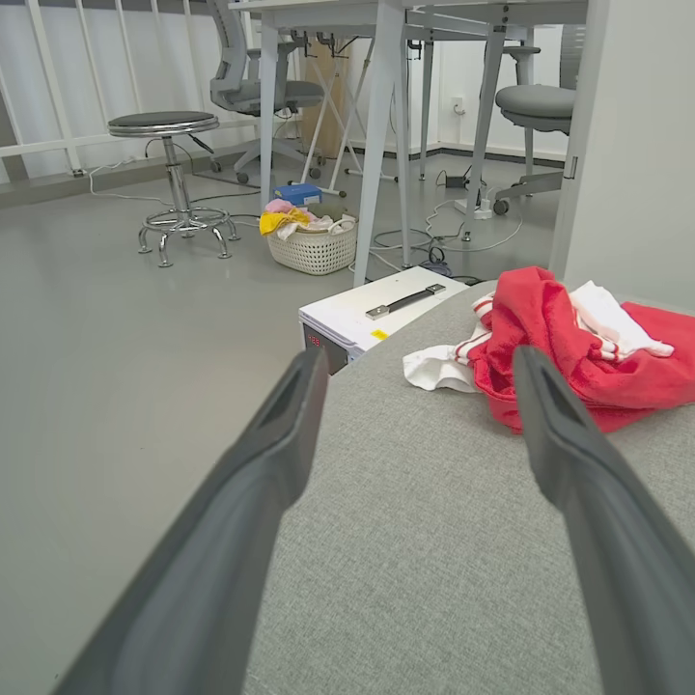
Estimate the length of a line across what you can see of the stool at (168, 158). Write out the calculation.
Real size ≈ 41.2 cm
Edge pixels: (160, 112), (183, 236)
Size in the image = √((183 - 160)² + (236 - 112)²) = 126 px
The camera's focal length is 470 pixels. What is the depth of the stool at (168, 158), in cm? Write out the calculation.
Distance from the camera = focal length · real size / size in the image = 470 · 41.2 / 126 = 153.7 cm
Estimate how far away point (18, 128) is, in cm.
216.3
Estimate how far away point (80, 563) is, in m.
0.679
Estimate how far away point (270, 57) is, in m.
1.541
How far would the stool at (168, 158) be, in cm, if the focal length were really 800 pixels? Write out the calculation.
Distance from the camera = focal length · real size / size in the image = 800 · 41.2 / 126 = 261.6 cm
